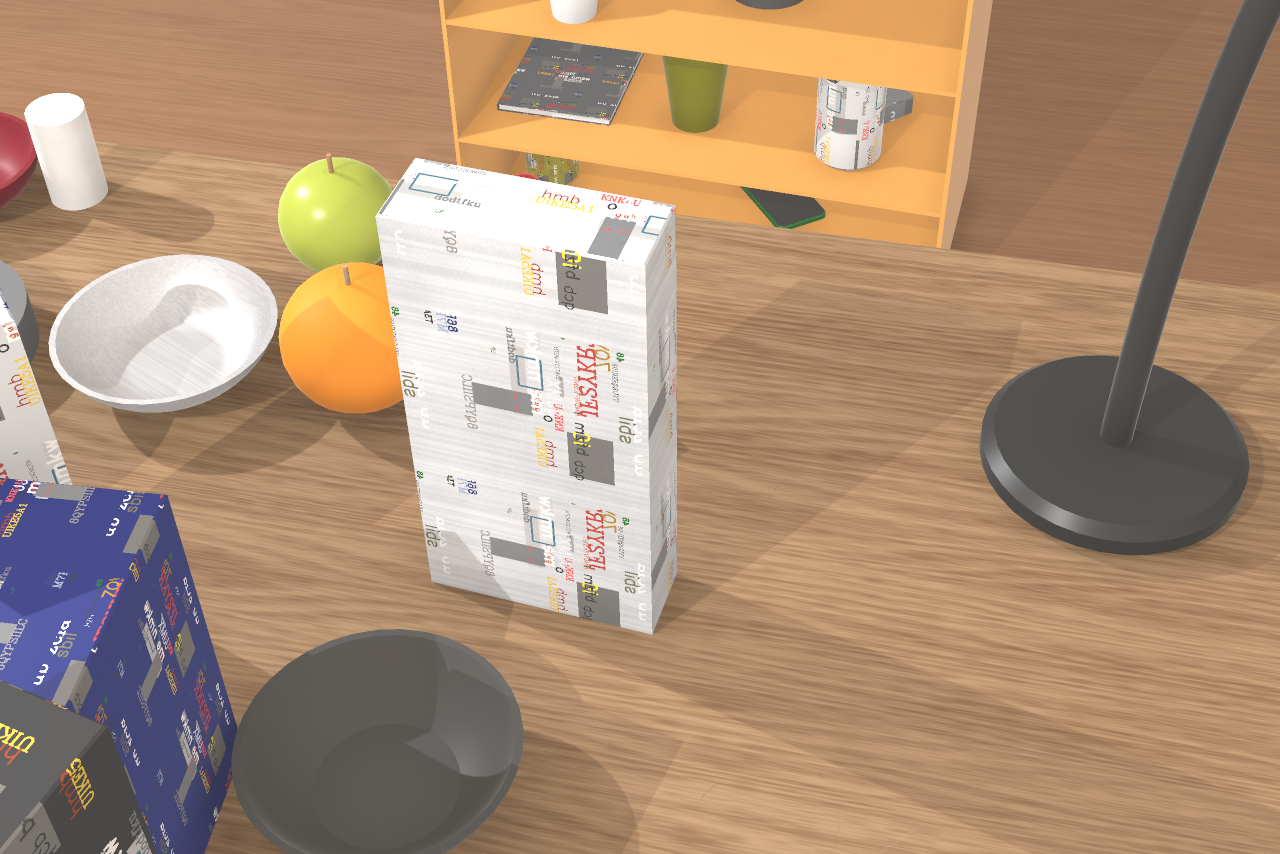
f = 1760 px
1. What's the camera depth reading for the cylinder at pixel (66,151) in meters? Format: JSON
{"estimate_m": 0.909}
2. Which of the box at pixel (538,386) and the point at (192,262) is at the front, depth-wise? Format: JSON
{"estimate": "box at pixel (538,386)"}
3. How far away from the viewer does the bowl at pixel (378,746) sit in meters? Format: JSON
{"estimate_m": 0.683}
